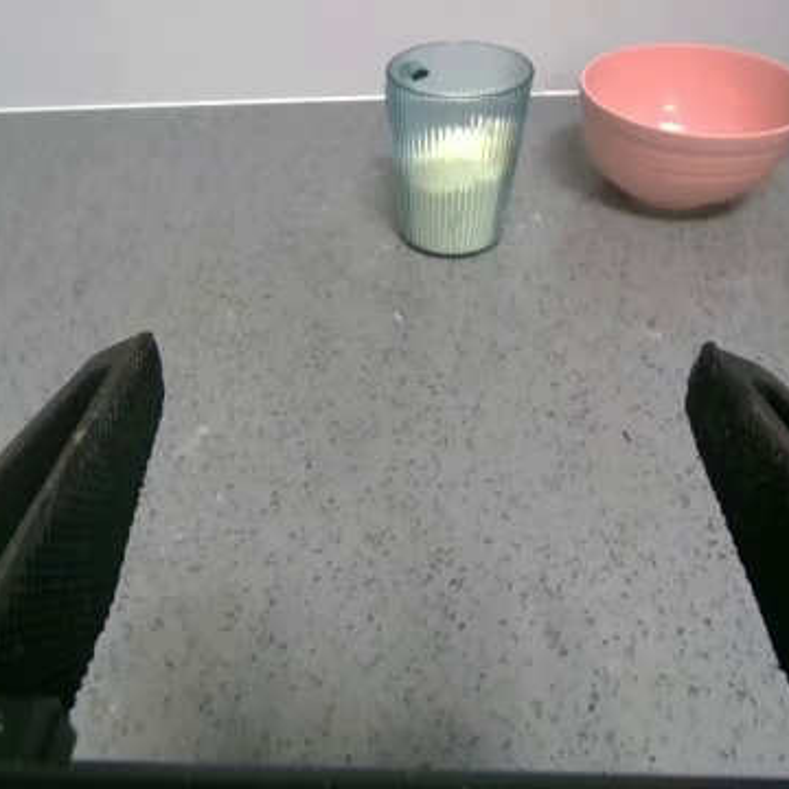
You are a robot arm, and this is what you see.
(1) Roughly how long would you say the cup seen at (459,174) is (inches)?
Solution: 5 inches
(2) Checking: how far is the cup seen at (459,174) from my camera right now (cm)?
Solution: 41 centimetres
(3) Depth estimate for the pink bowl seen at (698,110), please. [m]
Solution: 0.51 metres
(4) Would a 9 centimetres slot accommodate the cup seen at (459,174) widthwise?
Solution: yes
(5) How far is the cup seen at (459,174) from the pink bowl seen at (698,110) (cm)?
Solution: 22 centimetres
